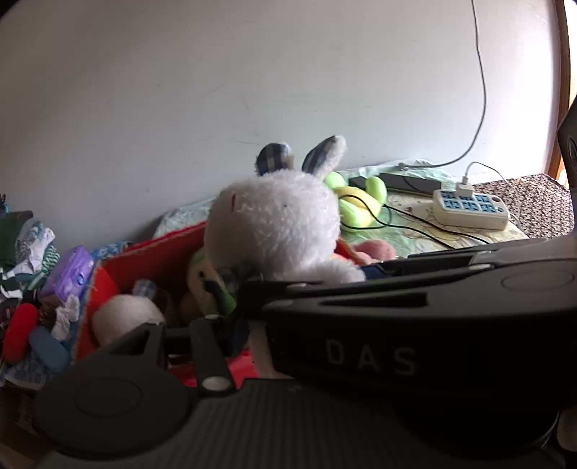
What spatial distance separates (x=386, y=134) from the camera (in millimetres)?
668

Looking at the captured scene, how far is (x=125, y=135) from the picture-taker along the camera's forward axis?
51.4cm

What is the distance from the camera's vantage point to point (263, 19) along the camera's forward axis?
1.453 ft

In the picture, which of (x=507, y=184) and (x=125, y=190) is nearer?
(x=125, y=190)

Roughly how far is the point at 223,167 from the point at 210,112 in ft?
0.466

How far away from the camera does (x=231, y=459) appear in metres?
0.035

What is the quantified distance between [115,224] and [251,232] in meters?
0.704

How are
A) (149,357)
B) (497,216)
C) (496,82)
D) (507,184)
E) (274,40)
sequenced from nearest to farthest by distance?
(149,357) → (497,216) → (274,40) → (496,82) → (507,184)

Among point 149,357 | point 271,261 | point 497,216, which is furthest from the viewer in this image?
point 497,216

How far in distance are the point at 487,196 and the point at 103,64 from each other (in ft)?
3.011

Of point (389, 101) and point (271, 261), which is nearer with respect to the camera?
point (271, 261)

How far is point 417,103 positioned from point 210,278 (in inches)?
27.73

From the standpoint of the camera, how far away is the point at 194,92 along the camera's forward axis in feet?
1.664

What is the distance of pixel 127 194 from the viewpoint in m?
0.594

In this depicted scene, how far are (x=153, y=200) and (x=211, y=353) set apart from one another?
2.171ft

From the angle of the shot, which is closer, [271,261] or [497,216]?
[271,261]

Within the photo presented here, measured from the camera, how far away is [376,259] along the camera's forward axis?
34.7 cm

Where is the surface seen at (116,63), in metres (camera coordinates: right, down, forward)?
(-0.414, -0.404, 0.407)

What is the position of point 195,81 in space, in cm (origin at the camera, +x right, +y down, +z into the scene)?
(-22.8, -35.5, 49.4)

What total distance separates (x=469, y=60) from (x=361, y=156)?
0.505 metres

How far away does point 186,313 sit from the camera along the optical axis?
1.010 feet

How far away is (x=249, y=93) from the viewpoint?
0.541m

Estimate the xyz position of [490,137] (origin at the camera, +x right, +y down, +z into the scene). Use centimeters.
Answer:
(70.2, -37.2, 73.7)
